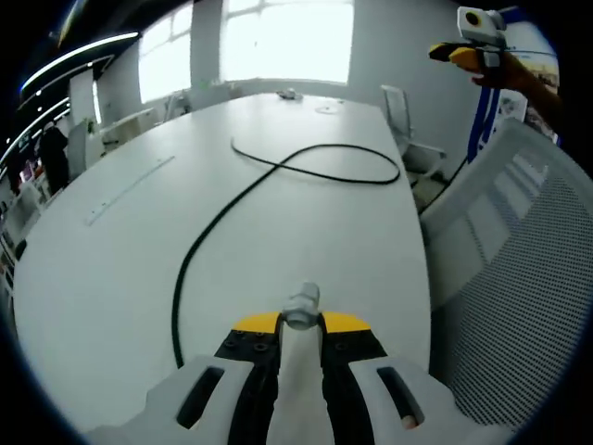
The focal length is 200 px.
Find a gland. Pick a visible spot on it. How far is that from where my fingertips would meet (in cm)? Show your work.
Where the fingertips would meet: pixel (305, 316), depth ≈ 11.6 cm
Gland: pixel (302, 306), depth ≈ 11.1 cm
Ahead = object depth - fingertip depth = 11.1 - 11.6 = -0.5 cm
Right of the fingertips ≈ -0.2 cm
Down from the fingertips ≈ -1.0 cm
Straight-line distance = sqrt(ahead^2 + right^2 + down^2) = sqrt((-0.5)^2 + (-0.2)^2 + (-1.0)^2) = 1.1 cm
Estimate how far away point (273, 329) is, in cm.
8.6
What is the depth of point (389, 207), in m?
0.291
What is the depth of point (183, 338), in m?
0.135
